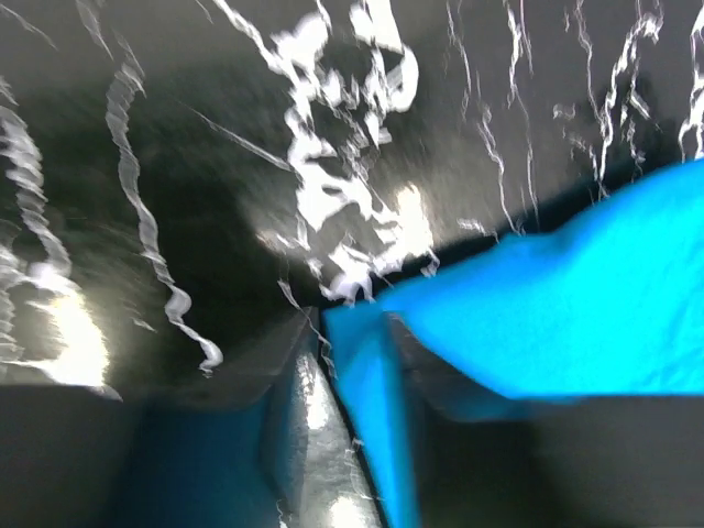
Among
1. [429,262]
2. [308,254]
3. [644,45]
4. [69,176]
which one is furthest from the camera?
[644,45]

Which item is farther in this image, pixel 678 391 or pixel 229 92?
pixel 678 391

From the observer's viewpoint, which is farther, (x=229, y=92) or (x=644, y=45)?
(x=644, y=45)

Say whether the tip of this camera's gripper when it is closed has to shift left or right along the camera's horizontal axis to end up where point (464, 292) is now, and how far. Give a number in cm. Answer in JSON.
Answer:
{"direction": "right", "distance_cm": 4.5}

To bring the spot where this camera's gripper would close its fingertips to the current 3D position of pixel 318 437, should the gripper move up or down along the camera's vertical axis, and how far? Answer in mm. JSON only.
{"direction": "down", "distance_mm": 49}

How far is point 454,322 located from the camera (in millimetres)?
166

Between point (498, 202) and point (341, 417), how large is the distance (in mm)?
114

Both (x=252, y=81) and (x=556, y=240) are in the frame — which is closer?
(x=252, y=81)

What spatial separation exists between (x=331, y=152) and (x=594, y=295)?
12.8cm

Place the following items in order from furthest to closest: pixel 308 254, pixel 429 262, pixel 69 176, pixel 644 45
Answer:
pixel 644 45 > pixel 429 262 > pixel 308 254 > pixel 69 176

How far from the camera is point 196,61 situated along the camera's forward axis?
133mm

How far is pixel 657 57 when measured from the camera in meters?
0.213

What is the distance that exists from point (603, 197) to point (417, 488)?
0.199 meters

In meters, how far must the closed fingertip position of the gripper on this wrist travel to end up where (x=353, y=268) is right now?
0.025

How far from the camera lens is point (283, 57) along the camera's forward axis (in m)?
0.143

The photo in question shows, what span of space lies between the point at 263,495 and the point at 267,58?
129 millimetres

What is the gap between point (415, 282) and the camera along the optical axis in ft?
0.546

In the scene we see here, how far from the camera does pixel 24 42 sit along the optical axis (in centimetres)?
11.6

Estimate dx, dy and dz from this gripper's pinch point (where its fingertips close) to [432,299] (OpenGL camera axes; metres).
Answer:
(0.032, 0.007, -0.014)

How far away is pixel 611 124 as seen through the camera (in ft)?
0.681

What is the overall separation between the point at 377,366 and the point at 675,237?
162mm

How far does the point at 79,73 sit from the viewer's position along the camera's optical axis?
4.78 inches

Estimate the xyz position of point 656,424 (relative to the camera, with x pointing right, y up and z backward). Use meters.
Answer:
(0.023, -0.012, -0.032)

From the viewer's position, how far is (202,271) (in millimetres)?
144

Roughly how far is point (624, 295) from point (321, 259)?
5.53 inches

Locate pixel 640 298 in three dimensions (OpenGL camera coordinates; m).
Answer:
(0.135, -0.014, -0.200)

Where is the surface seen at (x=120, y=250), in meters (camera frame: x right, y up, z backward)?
(-0.073, 0.006, -0.133)
